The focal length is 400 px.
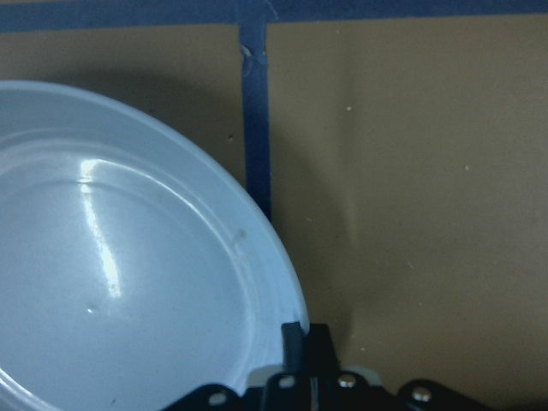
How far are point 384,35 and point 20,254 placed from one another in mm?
170

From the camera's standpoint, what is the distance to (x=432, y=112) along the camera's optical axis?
0.14 metres

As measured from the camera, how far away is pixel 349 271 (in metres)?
0.17

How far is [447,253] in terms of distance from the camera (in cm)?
16.0

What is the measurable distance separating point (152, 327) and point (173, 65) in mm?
111

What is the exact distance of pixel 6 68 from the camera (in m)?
0.15

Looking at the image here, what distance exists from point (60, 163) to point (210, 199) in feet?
0.20

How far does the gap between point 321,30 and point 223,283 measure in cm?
10.5

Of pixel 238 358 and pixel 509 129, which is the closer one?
pixel 509 129

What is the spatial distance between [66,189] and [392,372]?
16.0 cm

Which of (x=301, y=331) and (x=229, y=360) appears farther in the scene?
(x=229, y=360)

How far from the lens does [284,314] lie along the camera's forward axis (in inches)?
6.25

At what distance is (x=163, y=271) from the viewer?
16.8 cm

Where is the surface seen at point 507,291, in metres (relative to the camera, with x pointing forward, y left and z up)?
(0.163, -0.095, -0.035)

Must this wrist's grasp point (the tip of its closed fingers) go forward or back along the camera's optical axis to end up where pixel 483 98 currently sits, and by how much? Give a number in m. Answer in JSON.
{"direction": "back", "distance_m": 0.019}

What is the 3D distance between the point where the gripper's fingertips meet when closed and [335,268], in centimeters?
3.4

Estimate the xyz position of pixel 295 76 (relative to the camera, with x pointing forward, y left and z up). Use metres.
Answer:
(0.145, -0.007, 0.047)

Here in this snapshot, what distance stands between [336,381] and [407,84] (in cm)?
10.2

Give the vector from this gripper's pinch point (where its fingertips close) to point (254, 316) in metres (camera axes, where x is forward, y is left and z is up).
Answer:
(0.008, 0.021, 0.011)

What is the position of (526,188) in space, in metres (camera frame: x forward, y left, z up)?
(0.150, -0.094, 0.006)

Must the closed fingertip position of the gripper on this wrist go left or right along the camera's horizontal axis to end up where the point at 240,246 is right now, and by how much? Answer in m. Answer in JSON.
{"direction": "left", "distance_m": 0.026}

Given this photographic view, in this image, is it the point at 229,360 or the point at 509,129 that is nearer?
the point at 509,129

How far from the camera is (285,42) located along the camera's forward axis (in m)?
0.14

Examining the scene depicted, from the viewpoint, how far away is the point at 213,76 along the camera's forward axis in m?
0.15

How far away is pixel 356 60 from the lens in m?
0.14
